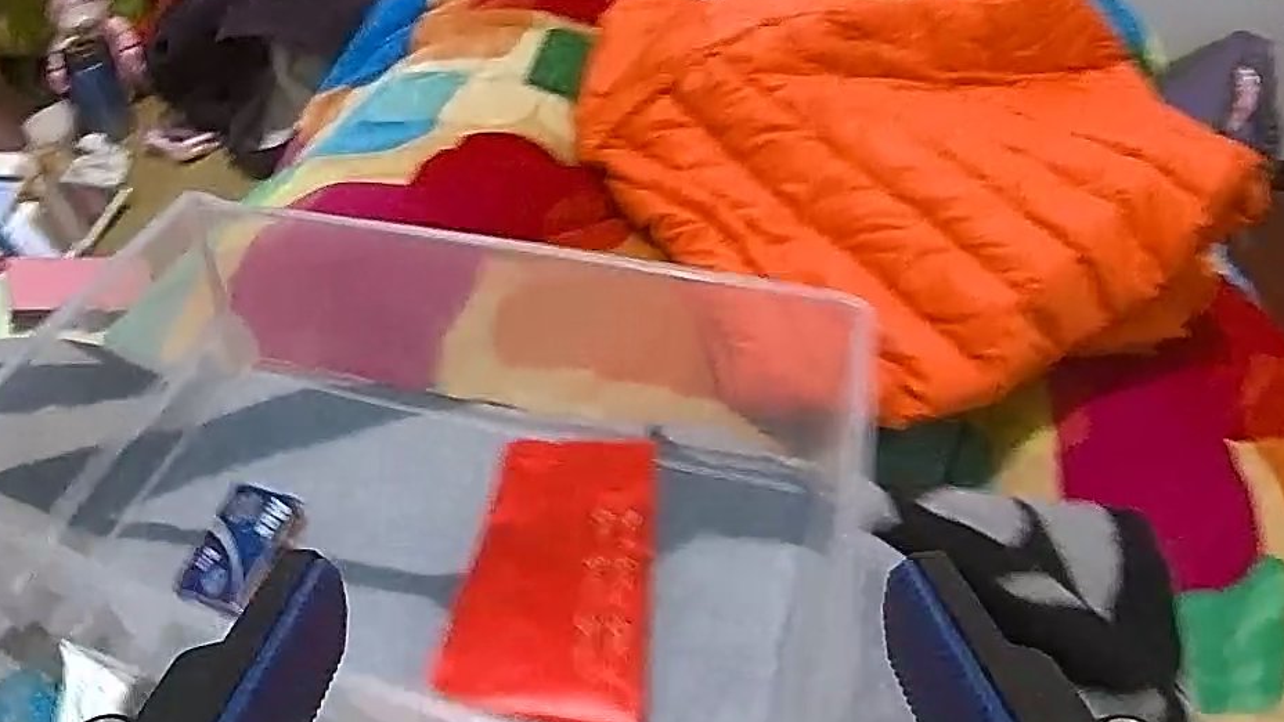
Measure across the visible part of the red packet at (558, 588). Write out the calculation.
Physical span: about 5.4 cm
Edges: (460, 584), (649, 593)
Span in pixels = sqrt((649 - 460)^2 + (593 - 584)^2) = 189 px
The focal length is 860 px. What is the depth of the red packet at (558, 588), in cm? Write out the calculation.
Distance = focal length * physical span / span in pixels = 860 * 5.4 / 189 = 24.6 cm
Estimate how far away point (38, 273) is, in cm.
68.9
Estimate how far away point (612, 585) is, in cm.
23.7
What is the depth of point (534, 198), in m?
0.55
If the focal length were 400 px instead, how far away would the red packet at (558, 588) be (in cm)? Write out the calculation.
Distance = focal length * physical span / span in pixels = 400 * 5.4 / 189 = 11.4 cm
